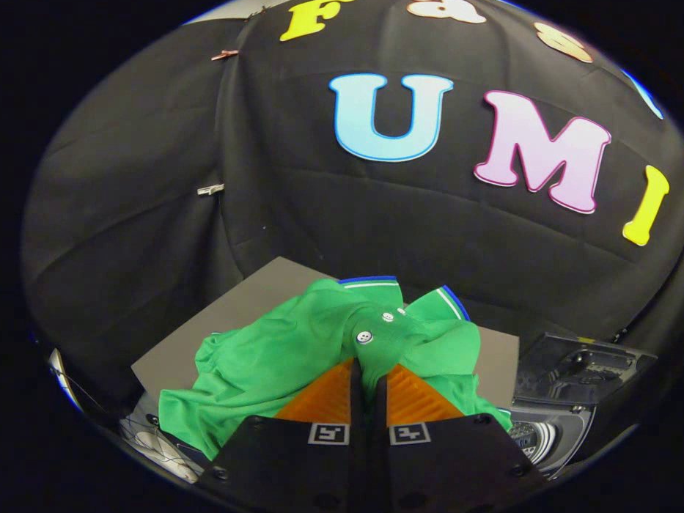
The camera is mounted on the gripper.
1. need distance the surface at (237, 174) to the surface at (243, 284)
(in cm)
68.1
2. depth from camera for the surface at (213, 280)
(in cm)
97.6
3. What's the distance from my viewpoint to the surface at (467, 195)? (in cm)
55.4
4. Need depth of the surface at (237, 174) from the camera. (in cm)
79.7
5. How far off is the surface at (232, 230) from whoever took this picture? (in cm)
92.1
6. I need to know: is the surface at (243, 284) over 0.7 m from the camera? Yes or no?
no
